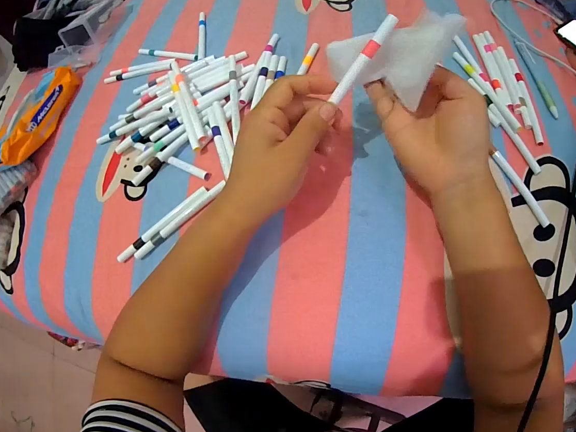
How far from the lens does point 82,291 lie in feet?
1.07

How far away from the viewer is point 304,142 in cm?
23.0

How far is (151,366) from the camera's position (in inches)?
9.33

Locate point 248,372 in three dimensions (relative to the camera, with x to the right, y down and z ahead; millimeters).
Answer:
(-41, 165, 307)

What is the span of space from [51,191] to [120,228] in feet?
0.54

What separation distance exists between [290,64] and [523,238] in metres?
0.33

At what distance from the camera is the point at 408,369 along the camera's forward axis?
0.26 m

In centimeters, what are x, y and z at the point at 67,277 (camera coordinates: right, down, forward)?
(-28.6, 7.4, 33.4)

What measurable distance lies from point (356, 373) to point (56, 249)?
15.65 inches

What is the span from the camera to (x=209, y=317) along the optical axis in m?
0.28

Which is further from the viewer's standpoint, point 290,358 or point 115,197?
point 115,197

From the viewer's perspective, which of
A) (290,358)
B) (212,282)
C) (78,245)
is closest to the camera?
(212,282)

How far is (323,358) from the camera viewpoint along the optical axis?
27.5 cm

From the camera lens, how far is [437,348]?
0.824 feet

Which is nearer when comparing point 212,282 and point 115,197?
point 212,282

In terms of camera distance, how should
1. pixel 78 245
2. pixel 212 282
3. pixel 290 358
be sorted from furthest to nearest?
pixel 78 245 → pixel 290 358 → pixel 212 282

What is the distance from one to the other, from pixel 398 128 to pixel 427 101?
3.4cm

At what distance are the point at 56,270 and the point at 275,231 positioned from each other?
0.30 metres

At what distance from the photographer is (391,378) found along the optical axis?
267 millimetres

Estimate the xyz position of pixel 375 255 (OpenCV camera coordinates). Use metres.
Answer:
(0.079, 0.035, 0.277)

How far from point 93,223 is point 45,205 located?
4.71 inches

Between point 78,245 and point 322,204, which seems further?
point 78,245

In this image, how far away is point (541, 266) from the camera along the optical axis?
23.8 cm
